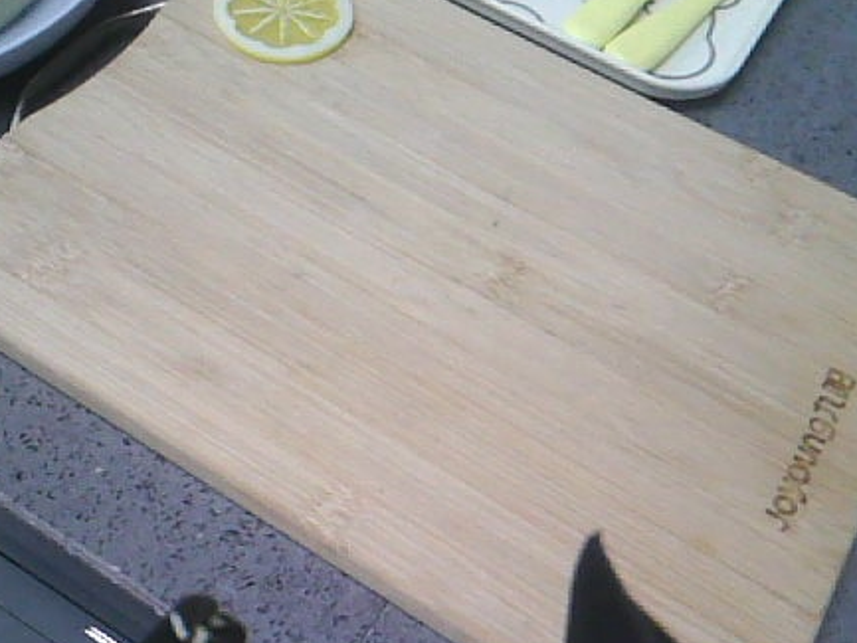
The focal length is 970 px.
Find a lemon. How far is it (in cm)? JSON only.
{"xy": [282, 10], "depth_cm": 40.8}
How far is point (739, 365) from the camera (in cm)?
34.4
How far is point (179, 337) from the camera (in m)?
0.33
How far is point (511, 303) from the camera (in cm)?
34.9
